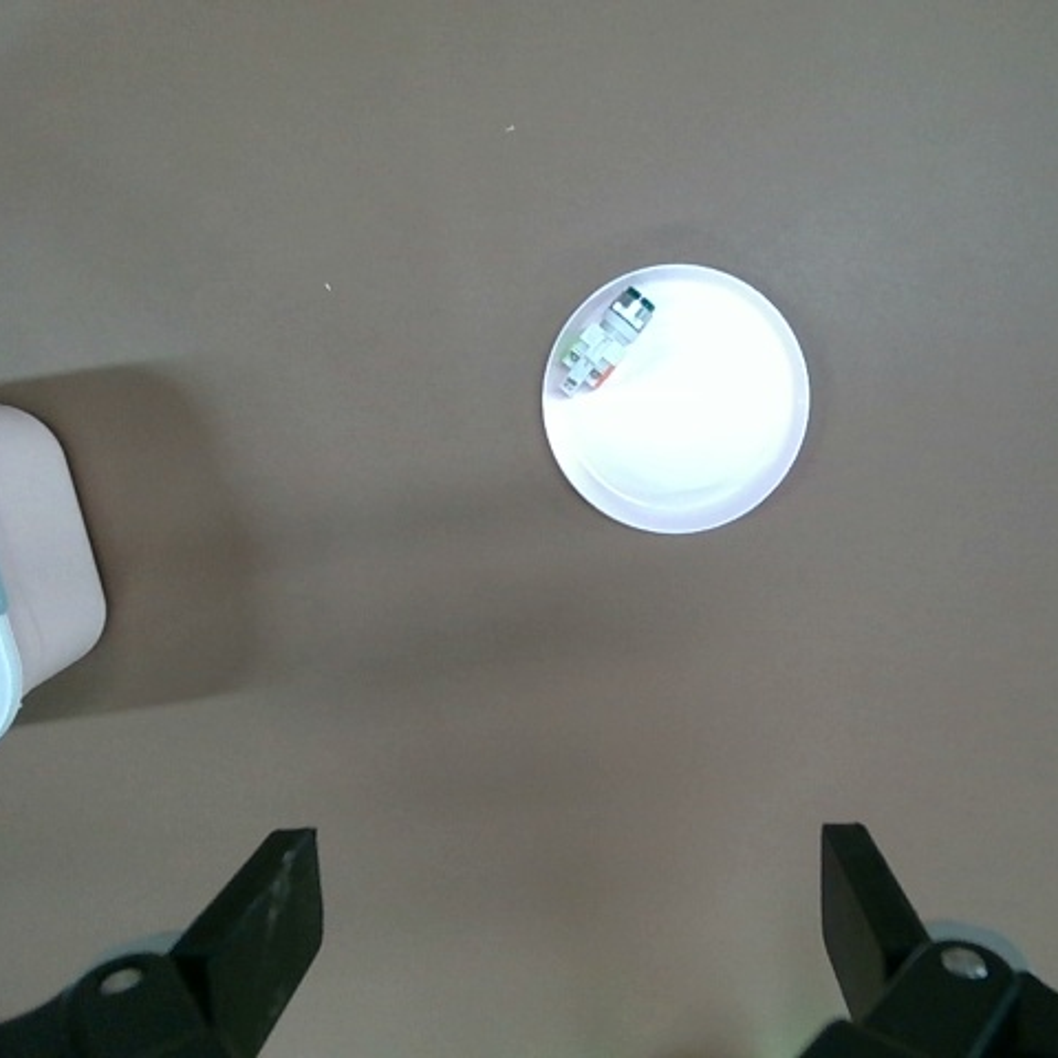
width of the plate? 18.3 cm
